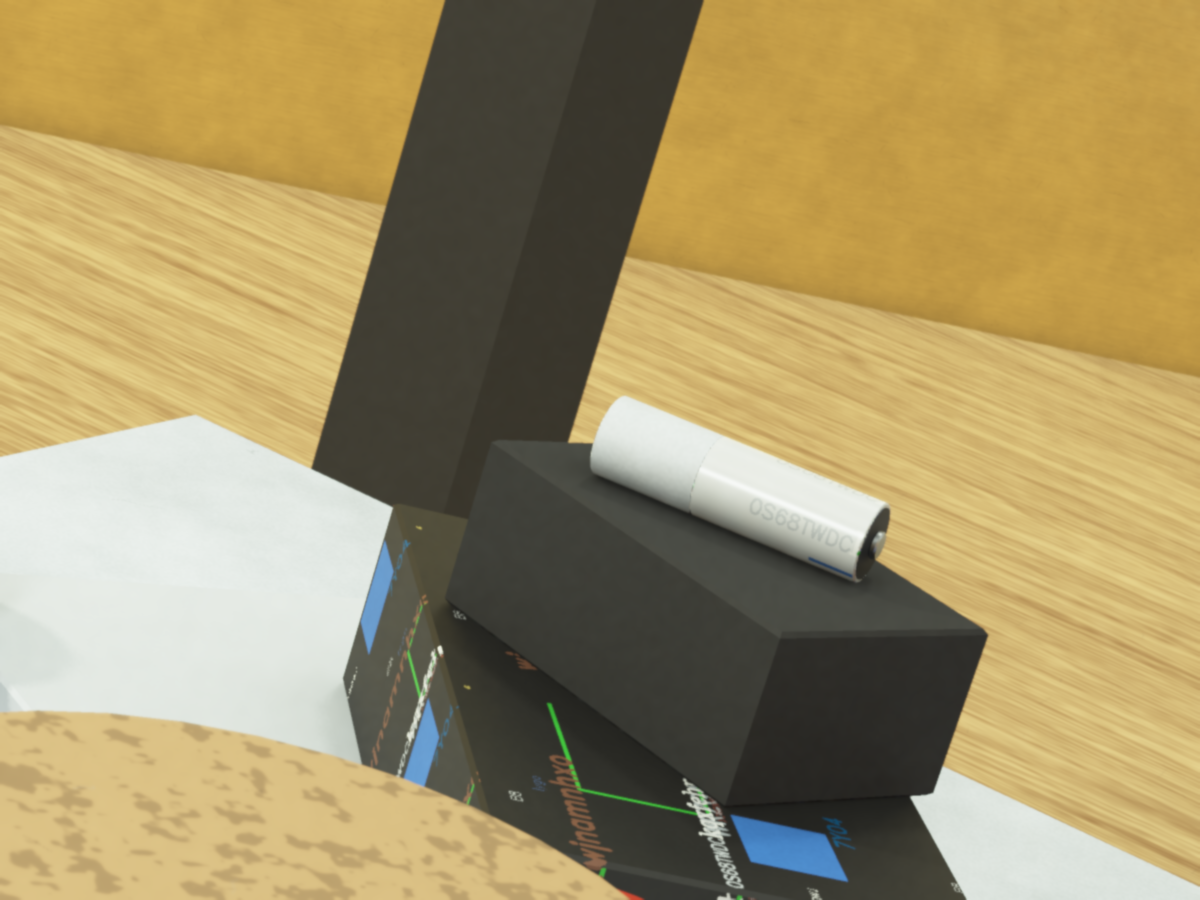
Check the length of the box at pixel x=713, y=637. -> approx. 9.1 centimetres
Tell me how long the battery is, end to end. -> approx. 5.2 centimetres
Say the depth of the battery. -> approx. 59.7 centimetres
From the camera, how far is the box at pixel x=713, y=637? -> approx. 57.4 centimetres
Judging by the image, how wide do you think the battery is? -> approx. 1.4 centimetres
